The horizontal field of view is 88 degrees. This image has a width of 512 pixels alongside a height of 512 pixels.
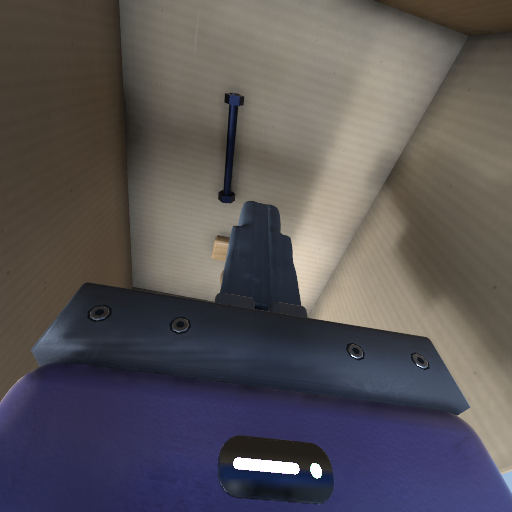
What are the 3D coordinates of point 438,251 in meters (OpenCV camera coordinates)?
(0.135, -0.003, 0.194)

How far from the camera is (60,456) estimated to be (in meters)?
0.038

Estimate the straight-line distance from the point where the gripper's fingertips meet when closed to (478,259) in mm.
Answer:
140

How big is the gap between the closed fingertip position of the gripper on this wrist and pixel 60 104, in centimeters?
14.4

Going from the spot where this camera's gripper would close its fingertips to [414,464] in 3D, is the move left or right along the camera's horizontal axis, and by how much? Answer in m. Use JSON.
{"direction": "right", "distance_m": 0.028}

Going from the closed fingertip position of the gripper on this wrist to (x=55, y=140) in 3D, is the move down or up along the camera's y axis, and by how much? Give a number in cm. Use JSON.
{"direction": "up", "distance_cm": 5.4}

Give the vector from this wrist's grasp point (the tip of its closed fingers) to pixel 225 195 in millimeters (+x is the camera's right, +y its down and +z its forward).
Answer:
(-33, -46, 126)

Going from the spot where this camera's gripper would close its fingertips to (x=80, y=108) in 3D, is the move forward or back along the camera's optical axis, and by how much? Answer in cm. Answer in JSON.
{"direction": "forward", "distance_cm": 3.1}

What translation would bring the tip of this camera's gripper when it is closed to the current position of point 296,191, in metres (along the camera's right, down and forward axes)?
(0.045, -0.053, 0.140)

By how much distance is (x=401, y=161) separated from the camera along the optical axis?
0.262 metres

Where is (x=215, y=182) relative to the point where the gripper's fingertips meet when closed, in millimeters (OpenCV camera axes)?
(-45, -62, 135)

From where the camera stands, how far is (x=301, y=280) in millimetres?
374

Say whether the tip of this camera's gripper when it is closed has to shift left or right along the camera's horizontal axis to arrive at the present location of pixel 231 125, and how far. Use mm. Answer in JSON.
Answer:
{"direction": "left", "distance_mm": 23}

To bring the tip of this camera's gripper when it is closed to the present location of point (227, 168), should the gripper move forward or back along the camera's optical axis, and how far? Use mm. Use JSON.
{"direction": "forward", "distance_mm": 111}

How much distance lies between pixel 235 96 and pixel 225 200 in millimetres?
97

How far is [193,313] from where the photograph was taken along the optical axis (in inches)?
2.51

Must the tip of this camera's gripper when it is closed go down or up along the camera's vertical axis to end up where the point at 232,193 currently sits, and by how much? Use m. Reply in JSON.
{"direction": "up", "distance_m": 0.049}

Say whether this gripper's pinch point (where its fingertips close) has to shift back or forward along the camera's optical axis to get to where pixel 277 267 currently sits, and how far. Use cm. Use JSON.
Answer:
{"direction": "back", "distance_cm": 5.2}
